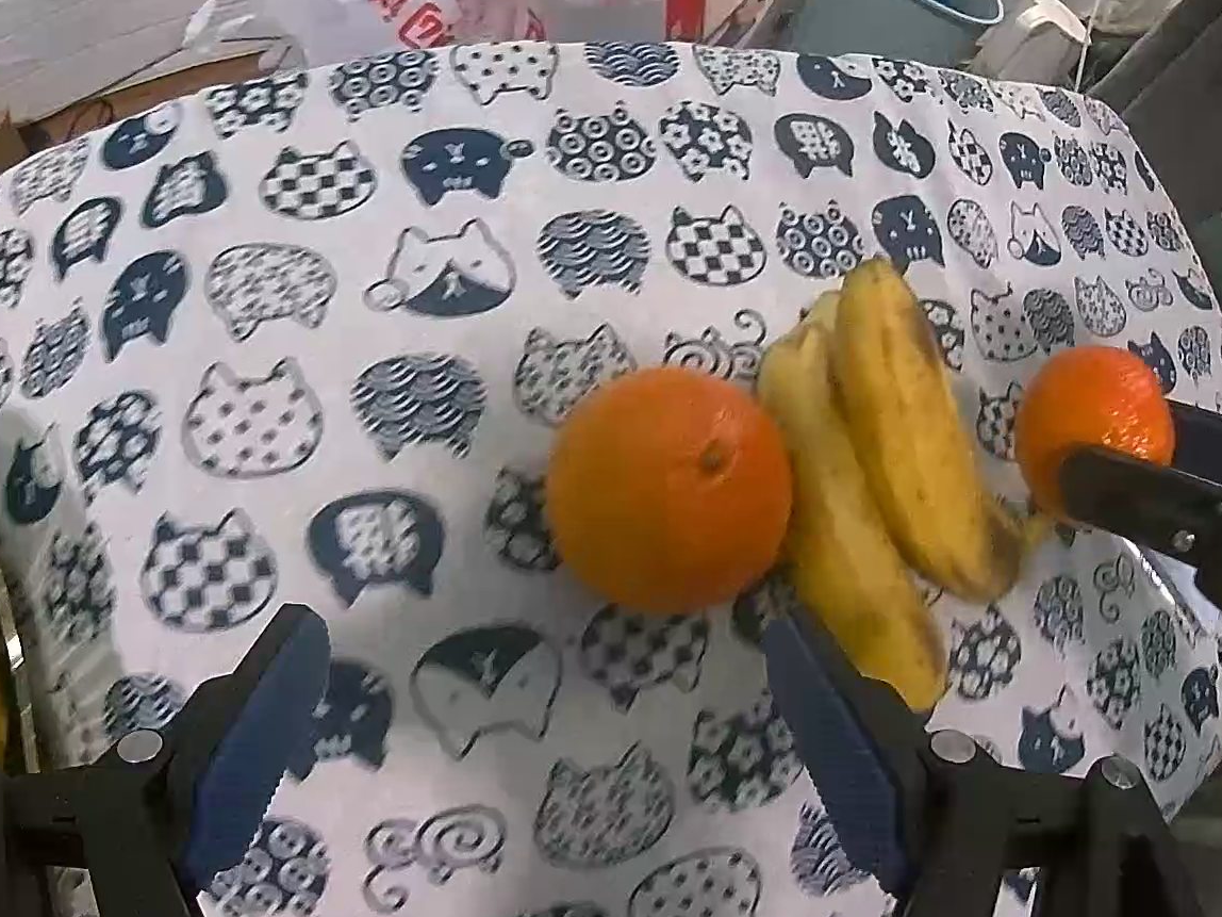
The estimated width of the small orange at [669, 469] is 6 cm.
Looking at the grey bin at [858, 7] and the small orange at [669, 469], the one further back is the grey bin.
